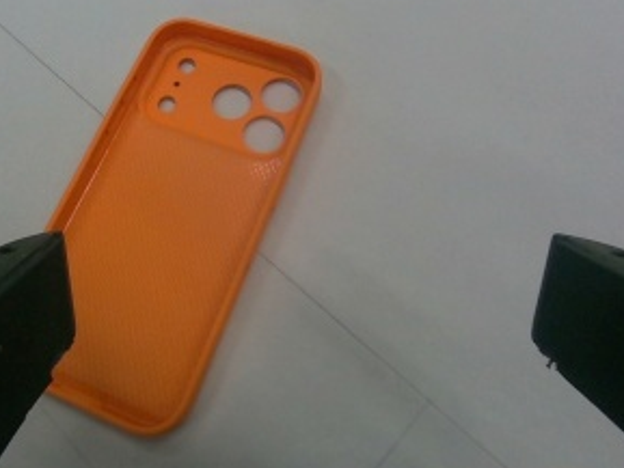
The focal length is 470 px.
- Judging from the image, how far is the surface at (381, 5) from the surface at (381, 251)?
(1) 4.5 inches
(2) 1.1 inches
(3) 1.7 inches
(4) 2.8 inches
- 1
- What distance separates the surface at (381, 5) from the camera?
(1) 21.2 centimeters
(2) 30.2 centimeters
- 1
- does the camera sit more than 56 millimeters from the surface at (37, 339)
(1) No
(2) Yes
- 2
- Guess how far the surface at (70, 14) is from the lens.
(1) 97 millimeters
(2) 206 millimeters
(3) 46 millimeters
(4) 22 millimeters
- 2
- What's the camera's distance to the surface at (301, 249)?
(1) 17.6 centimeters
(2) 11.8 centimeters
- 1
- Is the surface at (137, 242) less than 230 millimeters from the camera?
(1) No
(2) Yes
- 2
